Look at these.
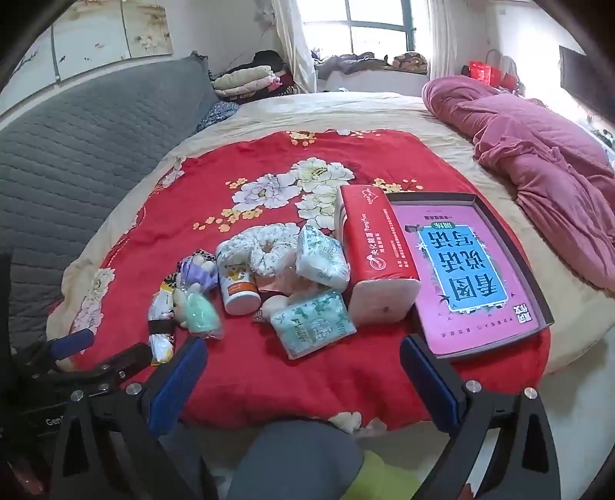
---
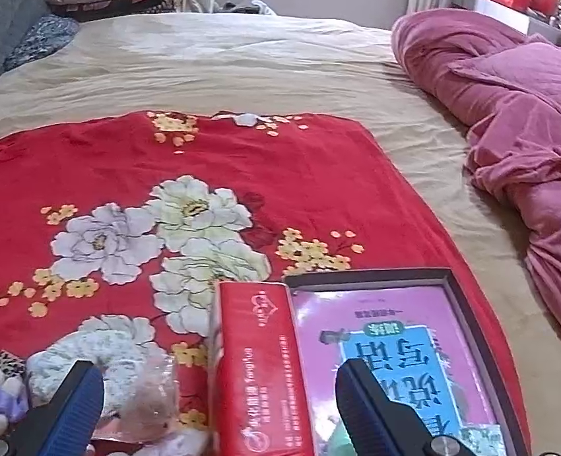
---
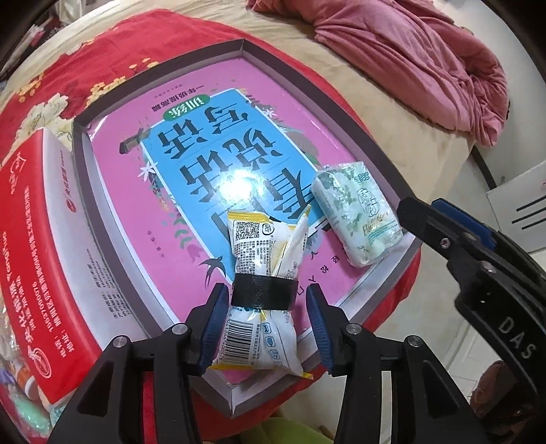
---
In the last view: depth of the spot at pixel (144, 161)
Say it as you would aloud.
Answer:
fifteen centimetres
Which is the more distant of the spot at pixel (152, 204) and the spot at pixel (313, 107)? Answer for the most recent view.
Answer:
the spot at pixel (313, 107)
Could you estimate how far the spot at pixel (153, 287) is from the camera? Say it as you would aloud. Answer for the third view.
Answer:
thirteen centimetres
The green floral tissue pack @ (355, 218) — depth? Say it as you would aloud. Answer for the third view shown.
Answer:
fourteen centimetres
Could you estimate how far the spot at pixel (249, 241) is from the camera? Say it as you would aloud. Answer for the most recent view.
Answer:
thirteen centimetres
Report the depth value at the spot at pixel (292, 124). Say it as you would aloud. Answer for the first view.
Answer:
seventy-four centimetres
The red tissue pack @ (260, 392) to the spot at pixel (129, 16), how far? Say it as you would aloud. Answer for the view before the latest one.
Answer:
one hundred seventy-nine centimetres
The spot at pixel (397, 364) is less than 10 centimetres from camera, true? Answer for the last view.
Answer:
yes
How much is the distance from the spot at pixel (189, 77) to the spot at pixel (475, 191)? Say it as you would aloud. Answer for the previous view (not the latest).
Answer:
seventy-five centimetres
